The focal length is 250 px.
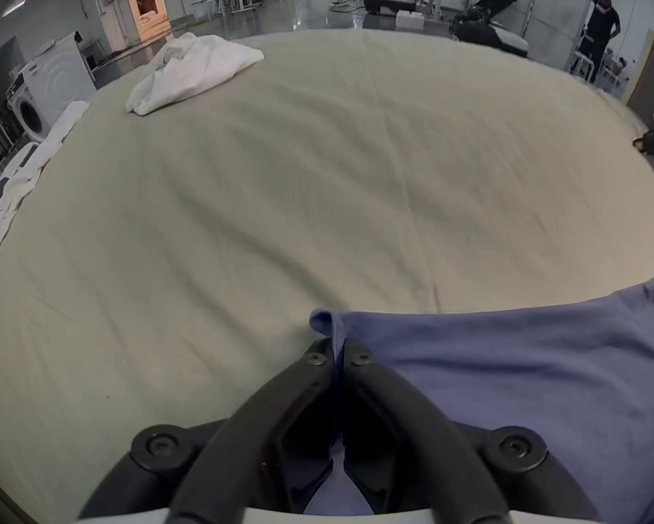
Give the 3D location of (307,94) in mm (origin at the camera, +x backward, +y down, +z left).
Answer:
(-257, -199, 25)

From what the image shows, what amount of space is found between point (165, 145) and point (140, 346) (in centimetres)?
21.9

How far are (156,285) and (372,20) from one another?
3535mm

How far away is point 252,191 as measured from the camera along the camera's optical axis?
18.8 cm

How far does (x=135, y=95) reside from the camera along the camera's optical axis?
0.909 feet

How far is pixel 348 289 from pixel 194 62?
0.432 meters

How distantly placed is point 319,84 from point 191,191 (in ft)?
0.691

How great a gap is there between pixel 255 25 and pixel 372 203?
12.824ft

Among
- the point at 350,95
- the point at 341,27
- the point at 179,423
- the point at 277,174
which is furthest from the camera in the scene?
the point at 341,27

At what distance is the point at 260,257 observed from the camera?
0.530ft

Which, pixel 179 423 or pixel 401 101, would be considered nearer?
pixel 179 423

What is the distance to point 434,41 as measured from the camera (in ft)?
1.249

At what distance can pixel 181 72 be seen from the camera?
0.276 meters

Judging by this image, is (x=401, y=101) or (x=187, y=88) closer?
(x=401, y=101)

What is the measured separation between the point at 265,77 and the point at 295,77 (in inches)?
1.93

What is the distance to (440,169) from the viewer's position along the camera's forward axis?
0.190 metres

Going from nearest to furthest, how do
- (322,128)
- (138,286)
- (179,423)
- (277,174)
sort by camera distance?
(179,423) → (138,286) → (277,174) → (322,128)

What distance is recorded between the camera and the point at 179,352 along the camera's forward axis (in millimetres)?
135

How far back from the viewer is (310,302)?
0.147 metres

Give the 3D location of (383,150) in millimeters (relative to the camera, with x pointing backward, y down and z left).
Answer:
(-203, -96, -49)

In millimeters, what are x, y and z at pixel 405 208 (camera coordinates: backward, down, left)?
(-174, -38, -57)

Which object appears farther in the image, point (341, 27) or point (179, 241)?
point (341, 27)

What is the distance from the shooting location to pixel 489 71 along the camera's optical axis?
0.309 m
